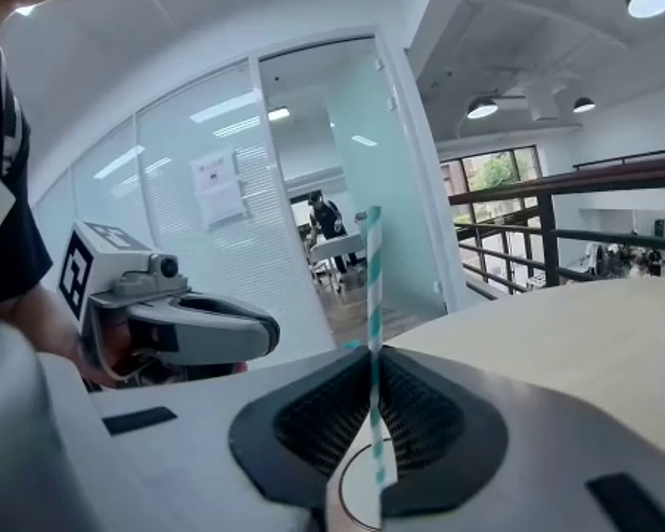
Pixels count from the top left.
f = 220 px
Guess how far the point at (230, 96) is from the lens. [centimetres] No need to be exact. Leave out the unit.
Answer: 128
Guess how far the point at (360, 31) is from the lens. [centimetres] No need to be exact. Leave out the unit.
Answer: 109
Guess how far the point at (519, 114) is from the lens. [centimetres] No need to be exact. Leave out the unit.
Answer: 312
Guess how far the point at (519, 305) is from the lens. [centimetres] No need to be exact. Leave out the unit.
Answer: 37
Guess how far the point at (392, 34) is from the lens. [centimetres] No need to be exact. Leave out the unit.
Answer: 107
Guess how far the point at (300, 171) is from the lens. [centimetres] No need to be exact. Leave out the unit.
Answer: 377
